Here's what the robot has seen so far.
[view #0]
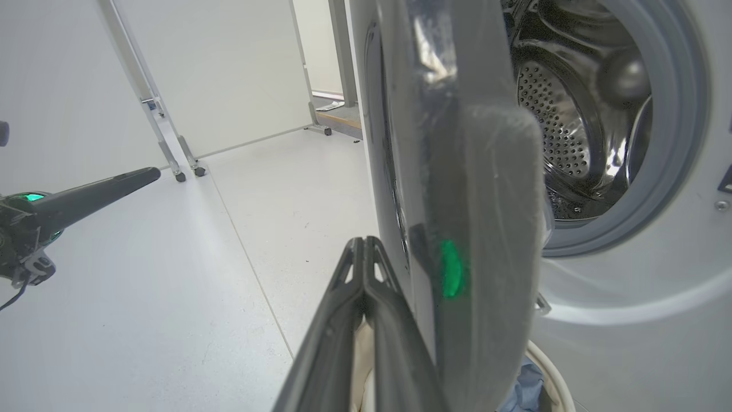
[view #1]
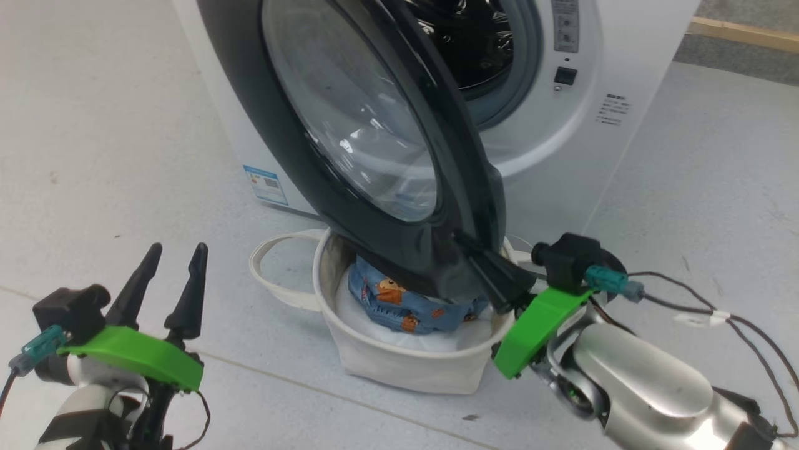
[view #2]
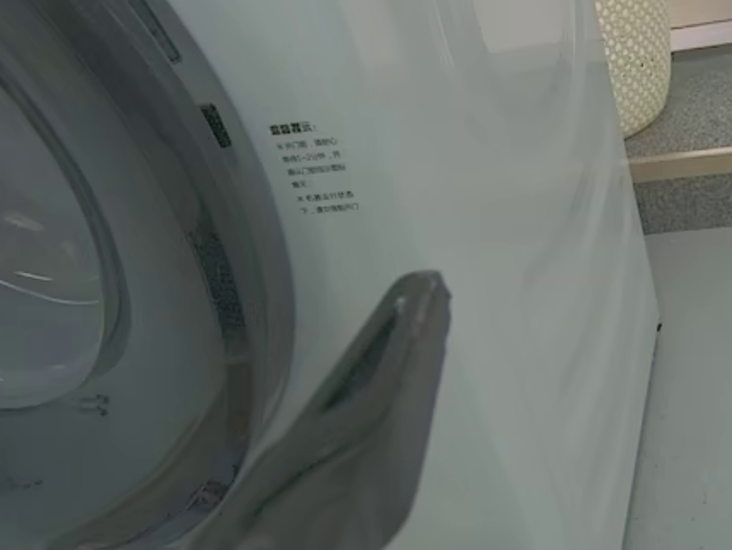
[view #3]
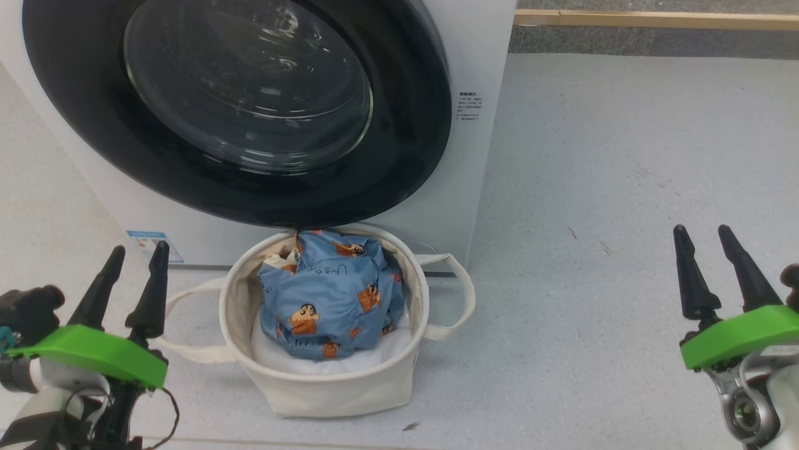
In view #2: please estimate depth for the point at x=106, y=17 Around 38.1 centimeters.
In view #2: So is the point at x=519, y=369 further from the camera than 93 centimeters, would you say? no
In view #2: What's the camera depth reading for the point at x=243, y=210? Maybe 41.9 centimeters.
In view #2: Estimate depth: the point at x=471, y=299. That's 47.4 centimeters.
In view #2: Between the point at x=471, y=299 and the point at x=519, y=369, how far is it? Approximately 8.3 centimeters.
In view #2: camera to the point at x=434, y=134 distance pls The point at x=434, y=134 sits about 44.5 centimeters away.
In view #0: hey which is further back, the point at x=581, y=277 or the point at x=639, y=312 The point at x=581, y=277 is the more distant one.
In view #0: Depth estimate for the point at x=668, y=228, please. About 23.4 centimeters from the camera.
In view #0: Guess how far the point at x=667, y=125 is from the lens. Looks like 21.1 centimeters.
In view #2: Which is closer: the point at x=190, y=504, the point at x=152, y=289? The point at x=152, y=289 is the nearer one.
